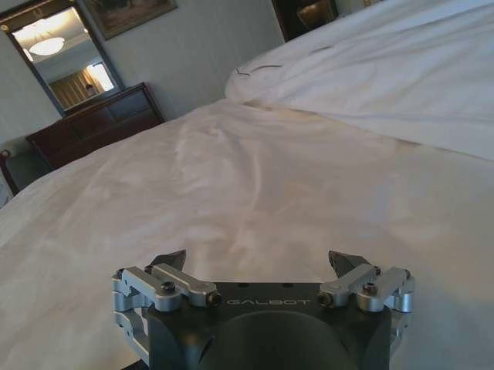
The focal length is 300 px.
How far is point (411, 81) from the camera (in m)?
0.323
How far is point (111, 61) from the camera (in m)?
3.023
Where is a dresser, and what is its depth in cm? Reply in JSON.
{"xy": [127, 113], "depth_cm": 279.5}
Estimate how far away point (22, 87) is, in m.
2.923
